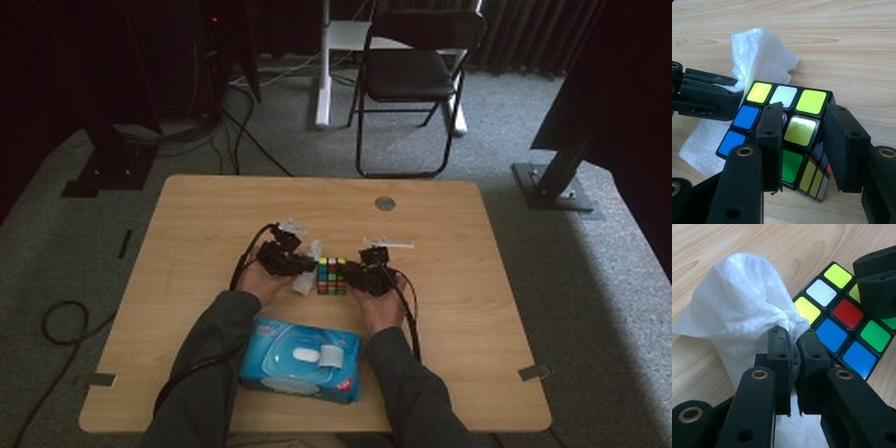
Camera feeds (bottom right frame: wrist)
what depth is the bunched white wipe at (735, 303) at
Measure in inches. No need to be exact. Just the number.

3

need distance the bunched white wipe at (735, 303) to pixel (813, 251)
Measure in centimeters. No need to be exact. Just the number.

15

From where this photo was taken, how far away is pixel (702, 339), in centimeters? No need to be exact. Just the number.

15

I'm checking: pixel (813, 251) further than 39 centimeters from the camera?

nope

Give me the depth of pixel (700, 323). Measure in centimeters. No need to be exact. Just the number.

10

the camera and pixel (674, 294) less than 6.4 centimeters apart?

nope

